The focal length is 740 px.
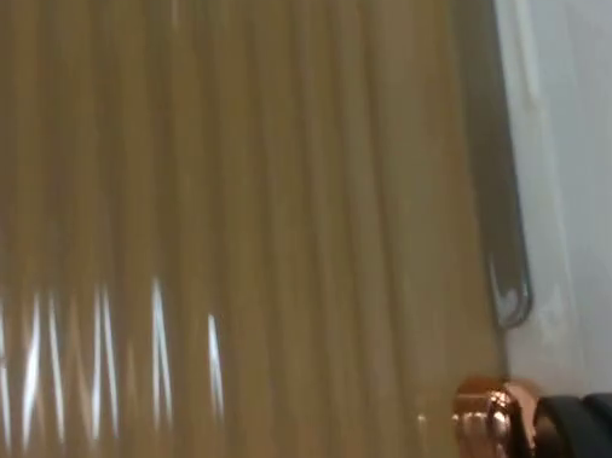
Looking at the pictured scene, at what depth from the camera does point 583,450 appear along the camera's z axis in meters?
0.10

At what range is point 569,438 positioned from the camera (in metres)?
0.10

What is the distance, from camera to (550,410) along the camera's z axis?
11.3 cm

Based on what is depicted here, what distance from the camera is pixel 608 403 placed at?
0.12 metres

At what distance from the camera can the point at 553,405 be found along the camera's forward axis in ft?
0.38
